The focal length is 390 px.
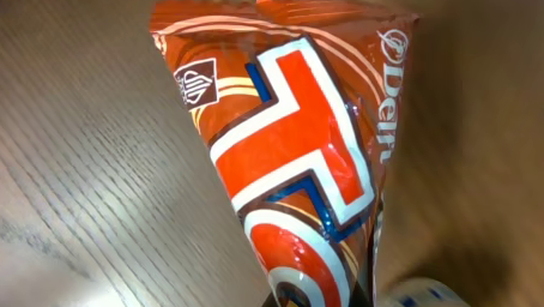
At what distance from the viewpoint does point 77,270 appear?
0.28 meters

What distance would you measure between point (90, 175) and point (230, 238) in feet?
0.34

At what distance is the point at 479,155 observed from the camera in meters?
0.27

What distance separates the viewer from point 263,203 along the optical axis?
0.204 ft

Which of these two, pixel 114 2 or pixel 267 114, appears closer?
pixel 267 114

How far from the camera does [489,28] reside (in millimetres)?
261

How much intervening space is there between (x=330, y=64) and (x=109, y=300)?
26.9cm

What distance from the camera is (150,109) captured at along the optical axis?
269mm

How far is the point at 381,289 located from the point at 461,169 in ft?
0.34

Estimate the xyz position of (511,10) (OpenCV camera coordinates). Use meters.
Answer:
(0.170, -0.102, 0.260)

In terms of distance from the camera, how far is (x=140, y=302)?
0.28 metres

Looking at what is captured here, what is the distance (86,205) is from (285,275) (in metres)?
0.25

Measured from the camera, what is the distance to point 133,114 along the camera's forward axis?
0.883 feet

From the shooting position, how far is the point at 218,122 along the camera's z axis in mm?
67

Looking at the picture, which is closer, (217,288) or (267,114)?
(267,114)

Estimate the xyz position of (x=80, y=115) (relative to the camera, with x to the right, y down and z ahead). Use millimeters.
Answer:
(-125, -25, 270)

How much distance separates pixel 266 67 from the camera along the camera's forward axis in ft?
0.22

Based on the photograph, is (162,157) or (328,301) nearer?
(328,301)

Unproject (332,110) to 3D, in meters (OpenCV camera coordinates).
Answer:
(0.010, -0.007, 0.064)

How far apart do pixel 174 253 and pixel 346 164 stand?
0.775 feet

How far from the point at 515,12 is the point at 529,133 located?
8.8cm
